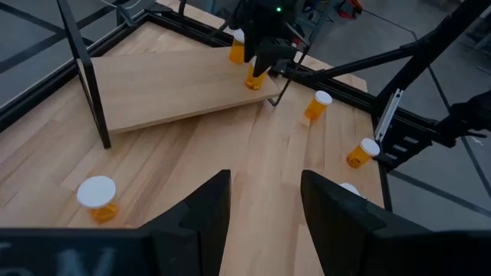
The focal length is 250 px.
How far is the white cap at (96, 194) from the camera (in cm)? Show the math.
Actual size ≈ 4.4 cm
Opposite edges: (96, 176), (96, 208)
Apparent size = 208 - 176 = 32 px
Depth = focal length × actual size / apparent size = 250 × 4.4 / 32 = 34.4 cm
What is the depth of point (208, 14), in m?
0.84
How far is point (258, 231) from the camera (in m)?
0.43
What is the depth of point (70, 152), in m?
0.41
